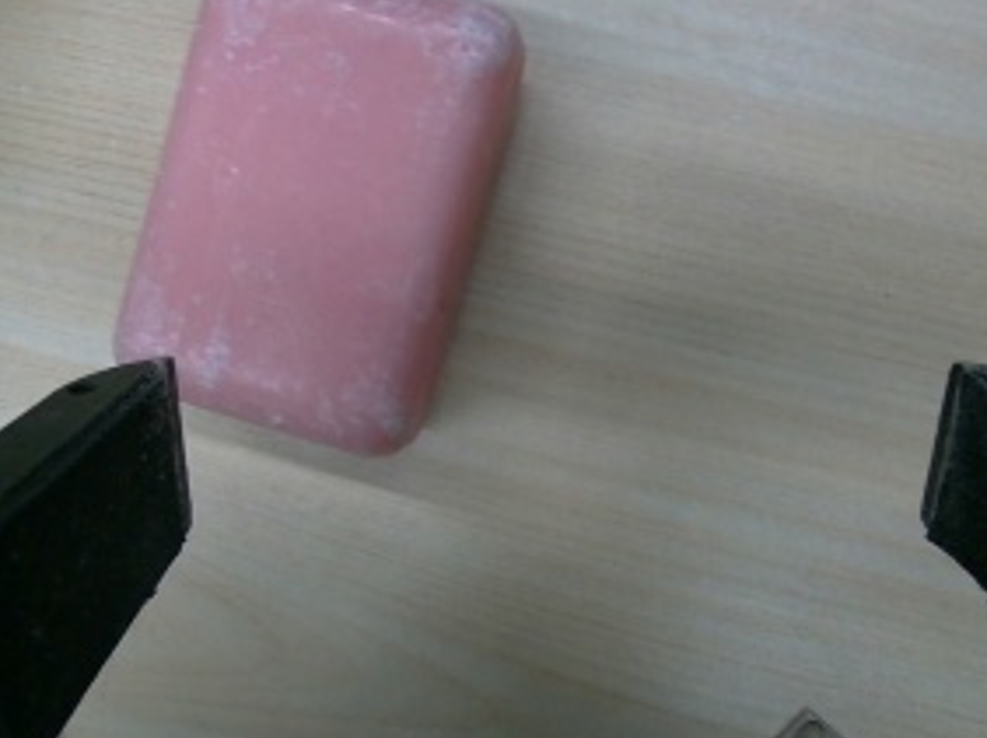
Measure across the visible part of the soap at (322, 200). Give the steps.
True span: about 5.3 cm
Endpoints: (161, 157), (475, 241)
Apparent span = sqrt((475 - 161)^2 + (241 - 157)^2) = 325 px
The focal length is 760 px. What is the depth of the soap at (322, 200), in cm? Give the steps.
Distance from the camera = focal length * true span / apparent span = 760 * 5.3 / 325 = 12.4 cm
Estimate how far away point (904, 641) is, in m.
0.143
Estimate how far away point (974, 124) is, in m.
0.139
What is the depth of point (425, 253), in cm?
12.0
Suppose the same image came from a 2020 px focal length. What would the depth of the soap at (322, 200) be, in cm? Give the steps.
Distance from the camera = focal length * true span / apparent span = 2020 * 5.3 / 325 = 32.9 cm
